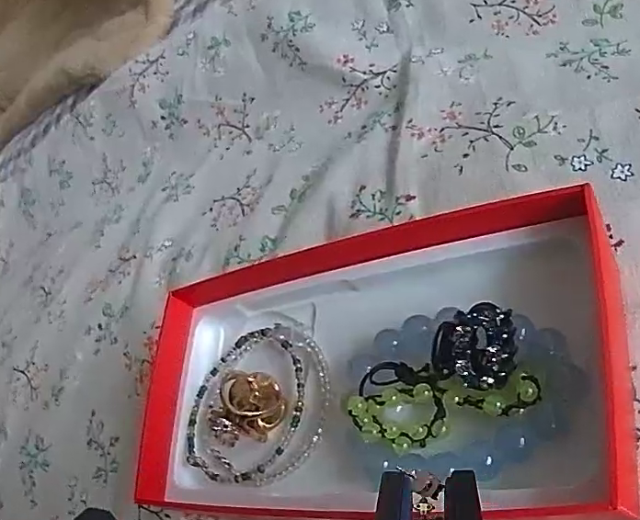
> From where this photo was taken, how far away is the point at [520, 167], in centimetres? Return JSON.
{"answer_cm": 23.4}
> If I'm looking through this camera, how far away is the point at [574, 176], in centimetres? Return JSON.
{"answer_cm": 21.7}
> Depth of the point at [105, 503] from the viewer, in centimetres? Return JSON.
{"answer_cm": 28.7}
